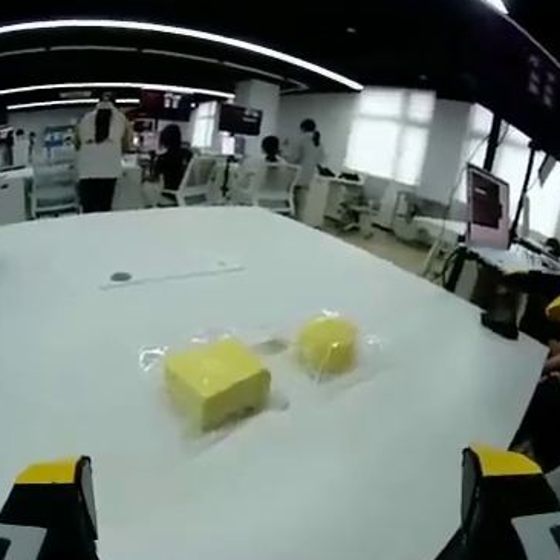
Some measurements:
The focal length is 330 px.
Input: Which way would a fan aimed from the rounder block @ x=328, y=346 at the squarish block @ x=218, y=381 push the air, left or right as seen by the camera?
Output: left
Input: Someone meant to say 'the left one' of the squarish block @ x=218, y=381 and the rounder block @ x=328, y=346, as the camera sees them, but said 'the right one' by mistake. Which did they intend, the rounder block @ x=328, y=346 or the squarish block @ x=218, y=381?
Output: the squarish block
